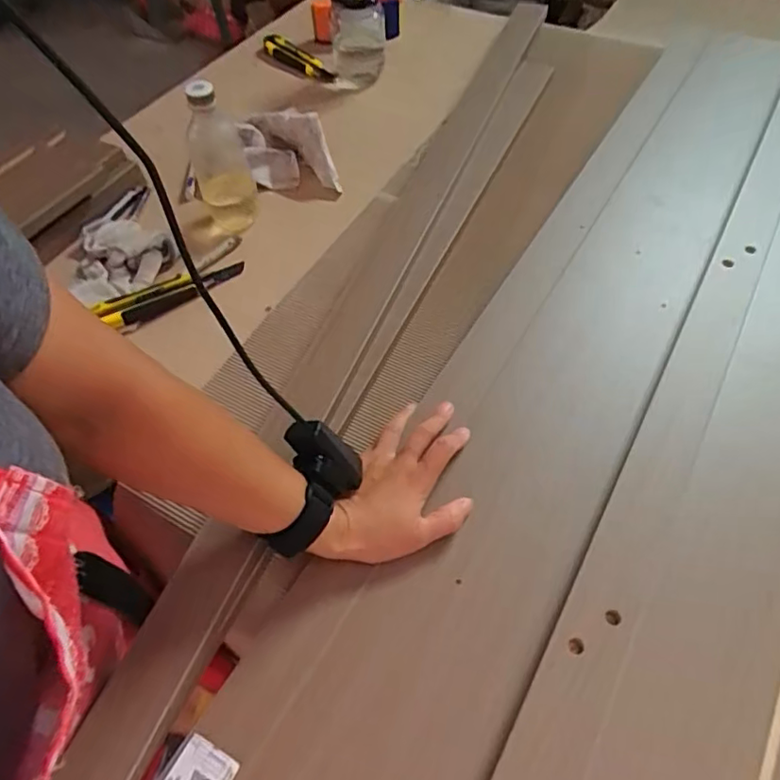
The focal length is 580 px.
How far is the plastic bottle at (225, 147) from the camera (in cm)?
66.8
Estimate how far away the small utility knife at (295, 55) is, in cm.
91.4
